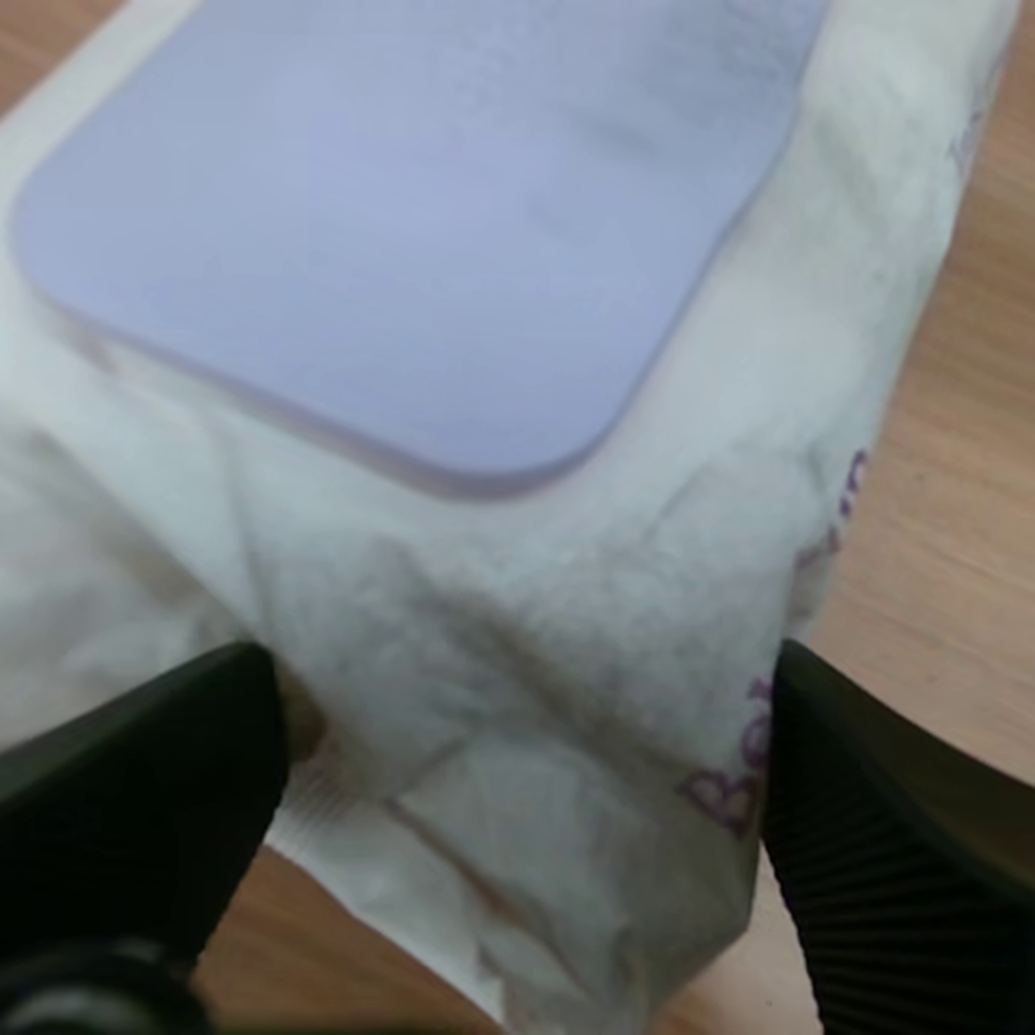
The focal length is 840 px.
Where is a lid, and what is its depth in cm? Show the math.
Pixel: (432, 214)
Edges: (14, 242), (719, 242)
Span in the image = 719 − 14 = 705 px
Physical span ≈ 7.1 cm
Distance from the camera = focal length × physical span / span in the image = 840 × 7.1 / 705 = 8.5 cm
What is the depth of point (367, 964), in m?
0.122
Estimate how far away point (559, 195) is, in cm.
9.1
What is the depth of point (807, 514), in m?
0.087
